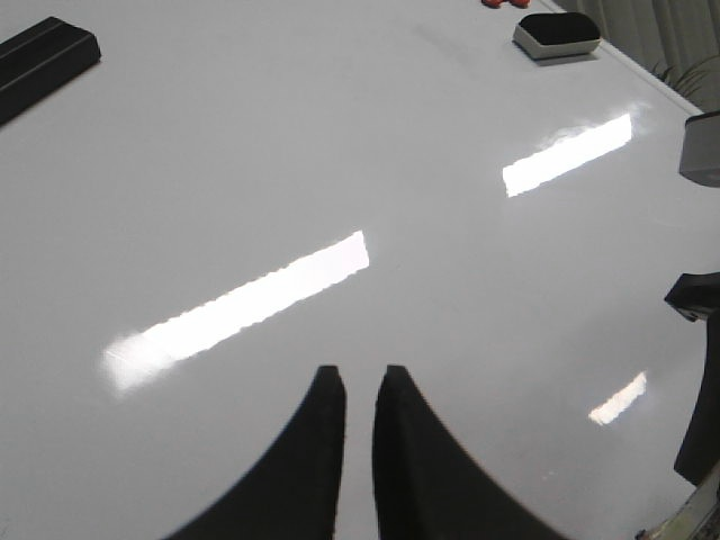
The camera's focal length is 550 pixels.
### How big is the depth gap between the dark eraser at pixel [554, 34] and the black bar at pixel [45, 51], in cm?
19.9 centimeters

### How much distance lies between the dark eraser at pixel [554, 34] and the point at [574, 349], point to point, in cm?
43.2 centimeters

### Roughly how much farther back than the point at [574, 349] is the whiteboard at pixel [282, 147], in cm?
8.7 centimeters

